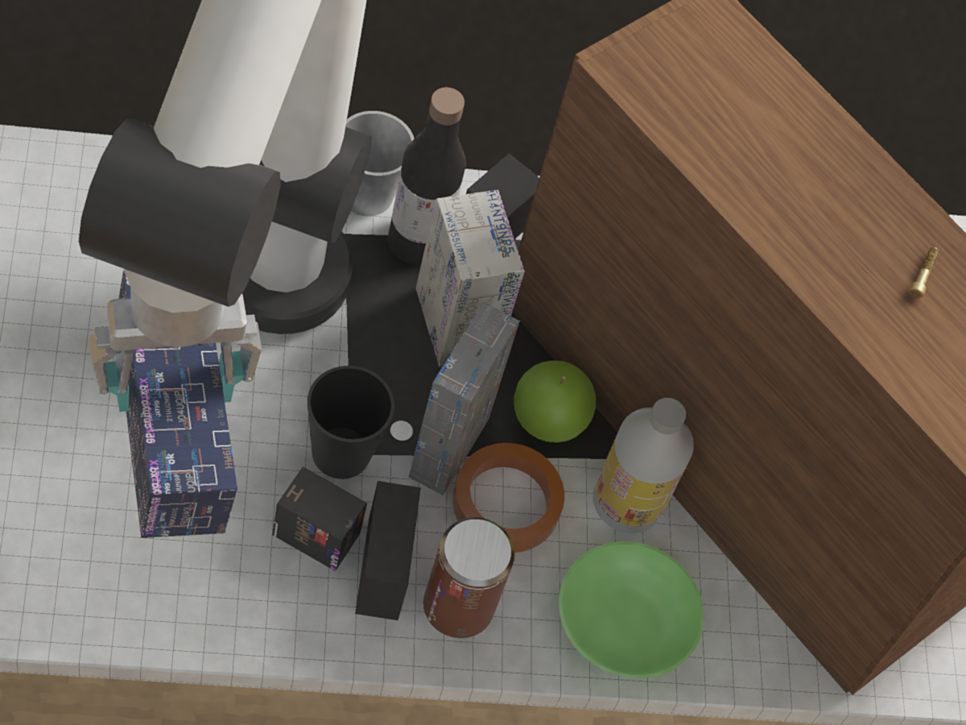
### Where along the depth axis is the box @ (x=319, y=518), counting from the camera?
6.2 feet

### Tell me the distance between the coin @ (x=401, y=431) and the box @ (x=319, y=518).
0.5 feet

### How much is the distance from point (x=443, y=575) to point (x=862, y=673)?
1.3 feet

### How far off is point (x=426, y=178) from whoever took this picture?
6.5 feet

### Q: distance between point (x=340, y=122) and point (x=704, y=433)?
1.4 feet

